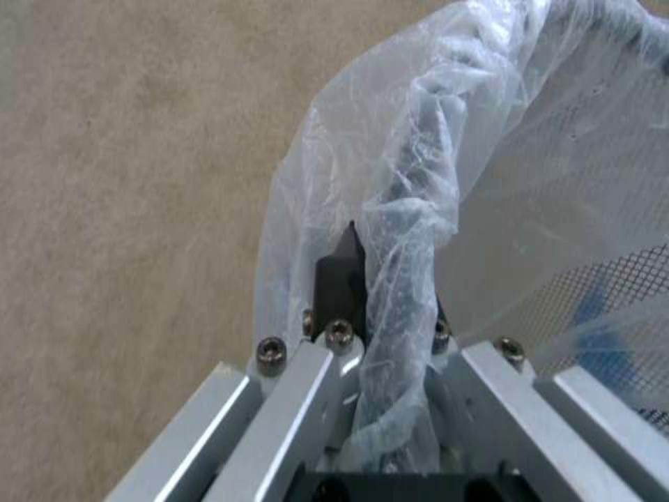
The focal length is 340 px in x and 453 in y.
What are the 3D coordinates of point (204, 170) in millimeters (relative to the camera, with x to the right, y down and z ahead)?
(-176, -84, 453)

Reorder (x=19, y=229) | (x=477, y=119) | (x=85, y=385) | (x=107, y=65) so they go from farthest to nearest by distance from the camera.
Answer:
(x=107, y=65)
(x=19, y=229)
(x=85, y=385)
(x=477, y=119)

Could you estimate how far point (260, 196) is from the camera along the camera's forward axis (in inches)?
17.62

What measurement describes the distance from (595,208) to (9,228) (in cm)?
58.5

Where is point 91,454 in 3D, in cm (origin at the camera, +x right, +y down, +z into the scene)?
(-24.5, 15.0, 33.6)

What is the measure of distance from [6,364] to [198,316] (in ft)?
0.651

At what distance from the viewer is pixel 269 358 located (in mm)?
95

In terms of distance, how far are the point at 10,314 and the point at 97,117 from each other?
217 mm

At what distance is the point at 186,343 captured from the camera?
1.242 ft

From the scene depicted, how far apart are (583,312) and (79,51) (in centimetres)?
66.6

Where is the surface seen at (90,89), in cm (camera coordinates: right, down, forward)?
(-35.3, -17.8, 48.1)

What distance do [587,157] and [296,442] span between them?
0.200m

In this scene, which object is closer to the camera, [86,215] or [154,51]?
[86,215]

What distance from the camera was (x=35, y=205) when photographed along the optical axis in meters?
0.418

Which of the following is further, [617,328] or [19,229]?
[19,229]

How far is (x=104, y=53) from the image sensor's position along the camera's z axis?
0.505 metres

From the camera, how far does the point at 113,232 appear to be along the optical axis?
0.413 meters

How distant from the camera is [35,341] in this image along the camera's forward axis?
36.6 centimetres

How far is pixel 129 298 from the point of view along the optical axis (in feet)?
1.277

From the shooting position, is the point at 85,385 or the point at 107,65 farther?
the point at 107,65

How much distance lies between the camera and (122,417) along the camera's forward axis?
0.349 m

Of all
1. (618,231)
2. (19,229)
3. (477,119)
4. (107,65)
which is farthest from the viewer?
(107,65)
